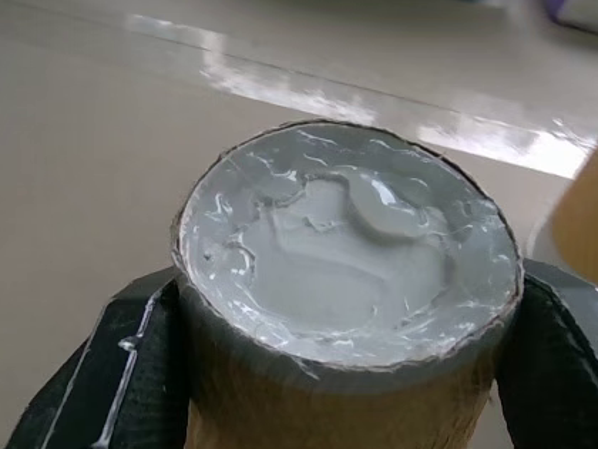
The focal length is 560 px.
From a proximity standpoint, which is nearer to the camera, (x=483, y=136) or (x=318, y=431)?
(x=318, y=431)

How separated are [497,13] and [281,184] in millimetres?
334

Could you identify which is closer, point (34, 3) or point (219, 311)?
point (219, 311)

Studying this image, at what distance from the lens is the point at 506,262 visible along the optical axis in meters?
0.085

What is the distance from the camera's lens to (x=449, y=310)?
8.0 cm

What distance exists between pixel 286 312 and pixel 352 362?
13 millimetres

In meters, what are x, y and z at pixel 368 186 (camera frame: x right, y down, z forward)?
(0.012, -0.007, 0.097)

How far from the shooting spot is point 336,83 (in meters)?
0.301

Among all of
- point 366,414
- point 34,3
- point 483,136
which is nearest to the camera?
point 366,414

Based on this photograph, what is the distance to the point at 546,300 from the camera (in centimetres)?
8.2

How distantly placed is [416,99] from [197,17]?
0.471ft

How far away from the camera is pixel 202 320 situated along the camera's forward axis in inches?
3.15

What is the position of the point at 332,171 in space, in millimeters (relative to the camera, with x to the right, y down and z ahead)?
(6, -9, 99)

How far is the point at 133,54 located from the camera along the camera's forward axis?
0.305 metres

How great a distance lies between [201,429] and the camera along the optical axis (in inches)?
3.73

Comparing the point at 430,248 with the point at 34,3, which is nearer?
the point at 430,248

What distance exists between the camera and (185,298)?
83mm

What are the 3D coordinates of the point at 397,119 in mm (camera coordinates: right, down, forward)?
(50, -53, 283)

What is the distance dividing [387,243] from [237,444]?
0.128 feet

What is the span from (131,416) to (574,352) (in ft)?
0.180

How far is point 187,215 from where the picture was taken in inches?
3.53

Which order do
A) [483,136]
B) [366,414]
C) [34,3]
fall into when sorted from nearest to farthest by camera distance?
[366,414]
[483,136]
[34,3]
